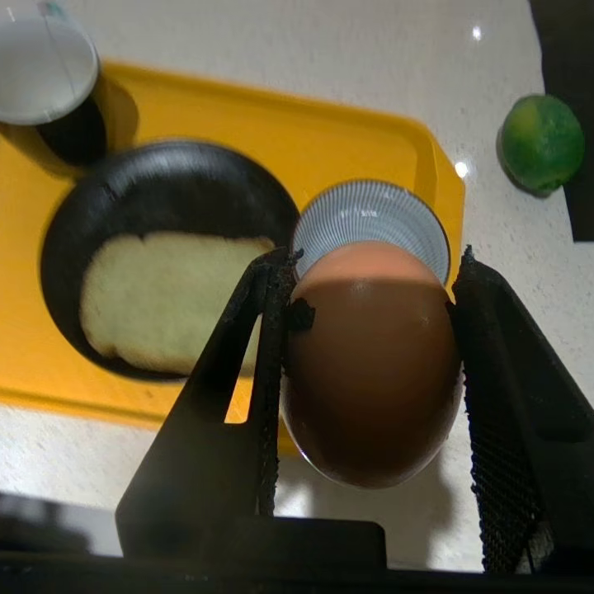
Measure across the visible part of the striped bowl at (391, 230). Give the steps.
Actual span ≈ 10.9 cm
Opposite edges: (297, 227), (444, 233)
Span in the image = √((444 - 297)² + (233 - 227)²) = 147 px
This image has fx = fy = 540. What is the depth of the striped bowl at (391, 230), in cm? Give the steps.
Distance = focal length · actual span / span in the image = 540 · 10.9 / 147 = 40.0 cm
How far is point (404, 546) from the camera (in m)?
0.384
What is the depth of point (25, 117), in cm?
34.7
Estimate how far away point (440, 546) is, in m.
0.386
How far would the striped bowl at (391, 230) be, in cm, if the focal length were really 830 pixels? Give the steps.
Distance = focal length · actual span / span in the image = 830 · 10.9 / 147 = 61.5 cm
